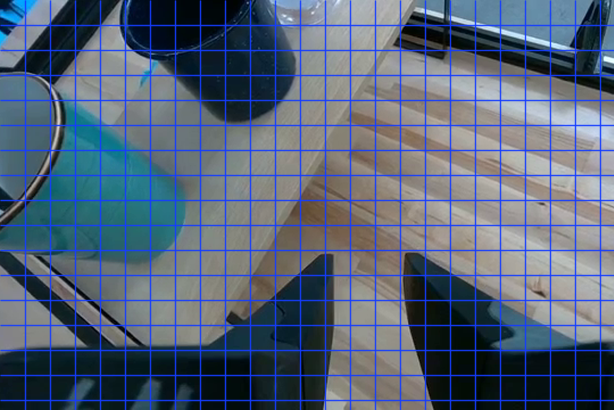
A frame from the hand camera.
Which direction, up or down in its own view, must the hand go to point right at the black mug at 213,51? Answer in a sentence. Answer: Judging by the wrist camera, the tool tip reaches alignment with the black mug at 213,51 by moving up.
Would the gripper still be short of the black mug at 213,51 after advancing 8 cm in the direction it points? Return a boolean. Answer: true
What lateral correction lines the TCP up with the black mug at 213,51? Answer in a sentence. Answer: In the left-right direction, the black mug at 213,51 is displaced from the claw by 8.6 cm to the left.
